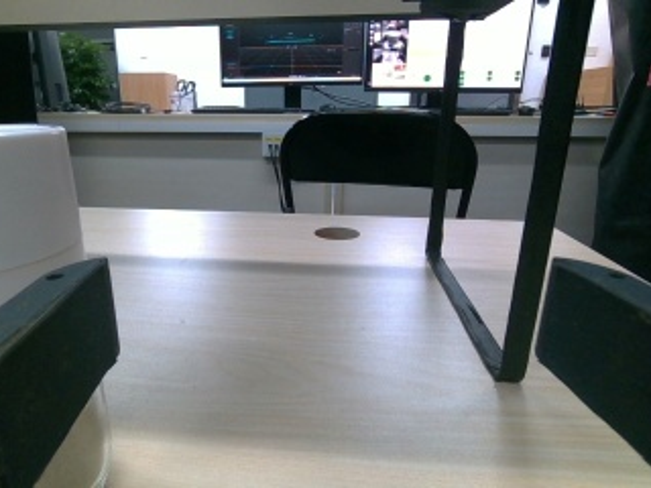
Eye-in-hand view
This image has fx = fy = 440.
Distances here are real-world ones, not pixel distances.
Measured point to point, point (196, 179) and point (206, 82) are 232.4 centimetres apart.
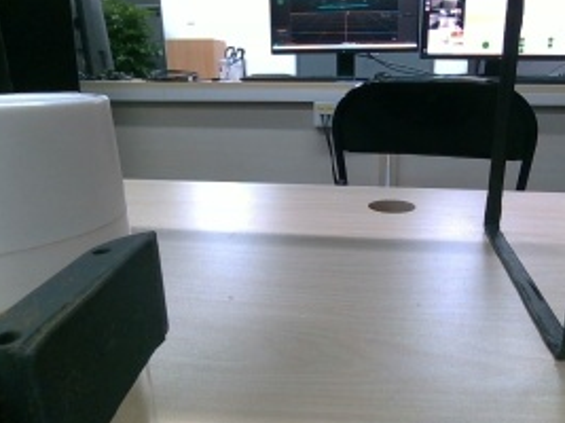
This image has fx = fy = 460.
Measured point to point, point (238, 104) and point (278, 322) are 145.3 centimetres apart.
